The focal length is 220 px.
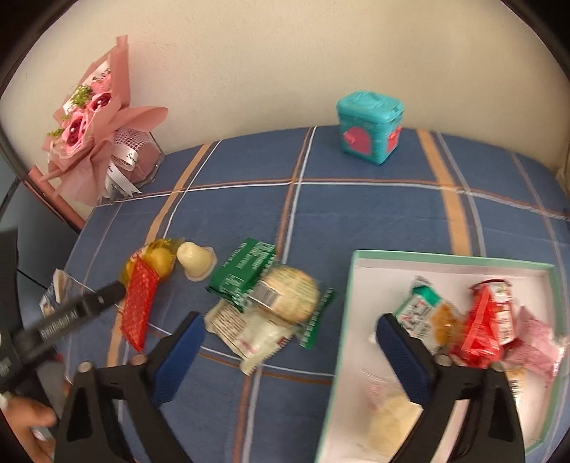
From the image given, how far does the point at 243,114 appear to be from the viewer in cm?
38.9

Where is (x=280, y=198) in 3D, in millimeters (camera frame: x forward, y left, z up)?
(279, 11, 69)

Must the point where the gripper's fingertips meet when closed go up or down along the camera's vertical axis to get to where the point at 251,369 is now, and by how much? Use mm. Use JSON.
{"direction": "down", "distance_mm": 68}

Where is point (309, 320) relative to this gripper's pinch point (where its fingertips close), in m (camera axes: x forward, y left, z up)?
(0.051, -0.017, -0.022)

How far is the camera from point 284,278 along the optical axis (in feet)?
0.613

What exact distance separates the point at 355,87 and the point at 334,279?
342mm

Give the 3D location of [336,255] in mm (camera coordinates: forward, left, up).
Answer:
(224, -49, -5)

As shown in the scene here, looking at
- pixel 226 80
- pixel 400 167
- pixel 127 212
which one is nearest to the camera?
pixel 400 167

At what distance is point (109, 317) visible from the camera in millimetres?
252

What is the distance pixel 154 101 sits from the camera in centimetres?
35.3

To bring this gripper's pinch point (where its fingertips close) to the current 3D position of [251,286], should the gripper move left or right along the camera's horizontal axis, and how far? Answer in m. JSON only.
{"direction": "left", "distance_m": 0.034}

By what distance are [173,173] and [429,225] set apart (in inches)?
18.07

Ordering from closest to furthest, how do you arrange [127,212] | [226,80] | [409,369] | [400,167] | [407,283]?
[409,369] < [407,283] < [400,167] < [226,80] < [127,212]

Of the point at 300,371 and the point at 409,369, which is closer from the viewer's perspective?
the point at 409,369

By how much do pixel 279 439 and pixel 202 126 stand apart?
568mm

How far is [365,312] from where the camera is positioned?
189 mm

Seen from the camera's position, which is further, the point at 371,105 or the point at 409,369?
the point at 371,105

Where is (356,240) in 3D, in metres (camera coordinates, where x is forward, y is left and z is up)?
(0.226, -0.072, 0.012)

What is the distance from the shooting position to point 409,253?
0.178 metres

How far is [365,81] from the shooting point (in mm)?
283

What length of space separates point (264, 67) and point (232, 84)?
0.075 metres

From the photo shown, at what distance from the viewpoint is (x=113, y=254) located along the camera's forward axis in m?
0.321

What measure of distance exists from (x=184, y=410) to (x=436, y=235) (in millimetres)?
340

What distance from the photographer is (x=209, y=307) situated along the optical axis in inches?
8.99

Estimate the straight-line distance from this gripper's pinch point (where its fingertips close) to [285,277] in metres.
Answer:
0.060

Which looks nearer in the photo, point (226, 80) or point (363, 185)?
point (363, 185)

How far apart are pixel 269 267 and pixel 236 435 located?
175 mm
